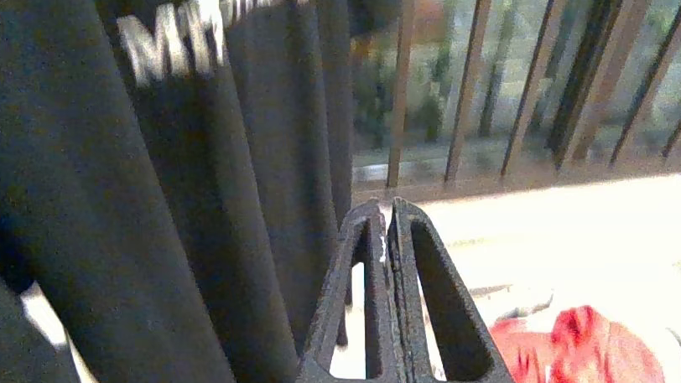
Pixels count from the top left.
true distance the spot at pixel (x=401, y=75) to the spot at pixel (x=650, y=373) - 64.8cm.
the spot at pixel (x=650, y=373) depth value - 78.0cm.
estimated depth of the spot at pixel (x=510, y=44) - 103.5cm.
measured distance the spot at pixel (x=510, y=44) to the spot at pixel (x=392, y=178) - 34.7cm.
3D distance between the spot at pixel (x=501, y=306) and the spot at pixel (x=418, y=103) - 42.6cm.
the spot at pixel (x=401, y=75) z distance from camera - 104.2cm.
the spot at pixel (x=501, y=306) depth (from camera) - 100.0cm.
